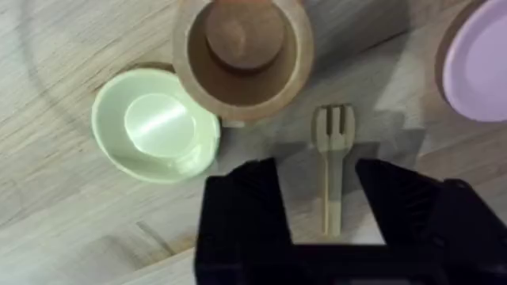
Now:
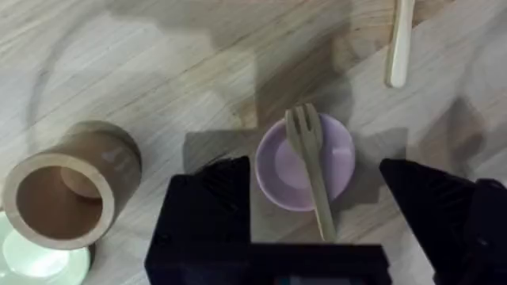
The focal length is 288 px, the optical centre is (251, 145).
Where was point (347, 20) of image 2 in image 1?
out of view
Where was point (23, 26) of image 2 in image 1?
out of view
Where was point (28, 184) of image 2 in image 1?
[198, 23]
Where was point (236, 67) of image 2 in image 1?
out of view
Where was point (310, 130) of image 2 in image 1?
moved
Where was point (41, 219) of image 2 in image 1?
[204, 77]
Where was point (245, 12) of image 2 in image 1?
out of view
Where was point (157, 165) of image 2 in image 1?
[316, 37]
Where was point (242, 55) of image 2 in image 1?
out of view
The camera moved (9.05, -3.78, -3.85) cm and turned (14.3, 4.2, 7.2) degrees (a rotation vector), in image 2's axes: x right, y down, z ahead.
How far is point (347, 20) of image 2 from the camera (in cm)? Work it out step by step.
Same point in image 1: out of view, so can't triangulate
Depth by eye ≈ 21.0 cm
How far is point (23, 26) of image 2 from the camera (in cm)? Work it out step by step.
Same point in image 1: out of view, so can't triangulate
Depth by eye ≈ 18.6 cm
